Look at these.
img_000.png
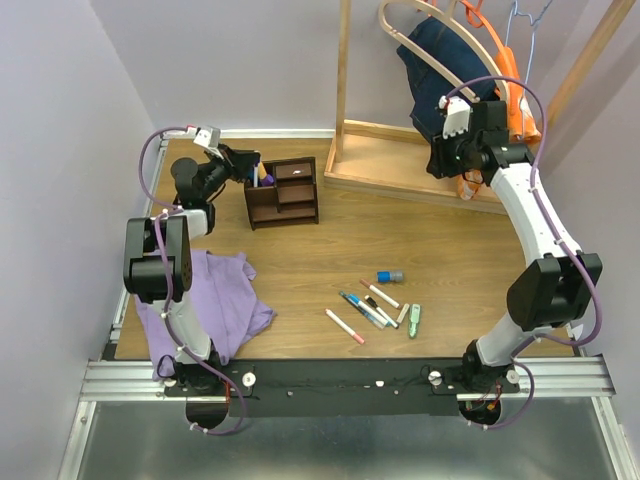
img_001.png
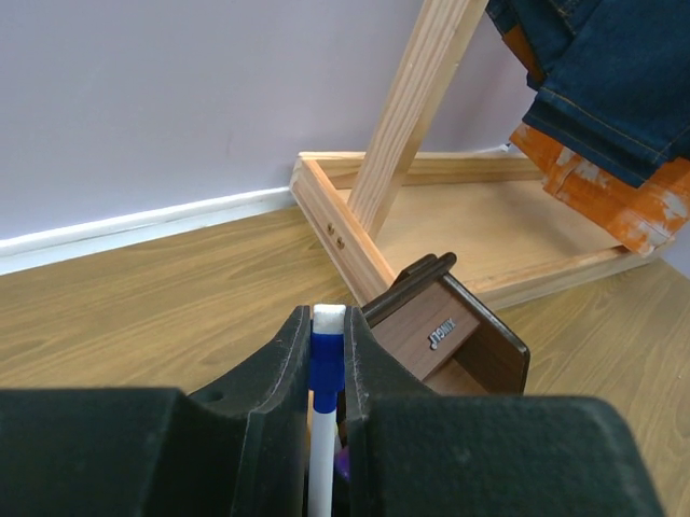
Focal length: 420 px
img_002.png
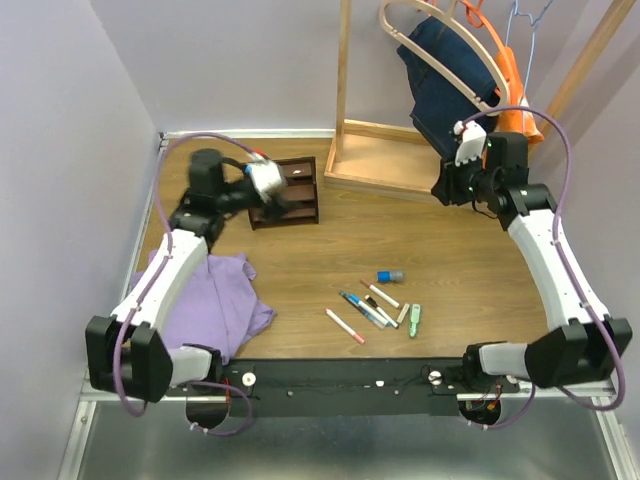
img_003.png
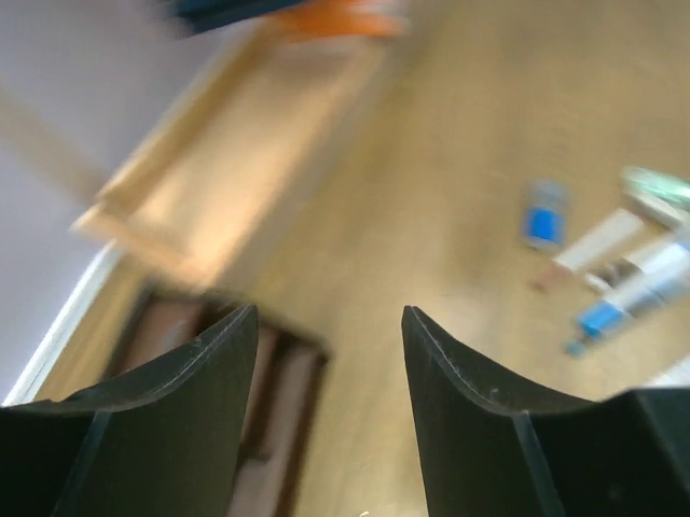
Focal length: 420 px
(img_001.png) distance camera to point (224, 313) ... 0.365 m
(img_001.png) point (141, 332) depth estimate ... 0.329 m
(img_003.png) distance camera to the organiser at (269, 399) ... 0.362 m
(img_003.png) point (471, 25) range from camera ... 0.611 m
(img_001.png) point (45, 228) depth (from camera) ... 0.369 m
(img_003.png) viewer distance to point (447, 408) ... 0.084 m
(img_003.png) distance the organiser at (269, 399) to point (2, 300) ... 0.353 m
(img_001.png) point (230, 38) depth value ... 0.359 m
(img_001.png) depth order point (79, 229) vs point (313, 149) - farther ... point (313, 149)
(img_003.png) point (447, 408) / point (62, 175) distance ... 0.577 m
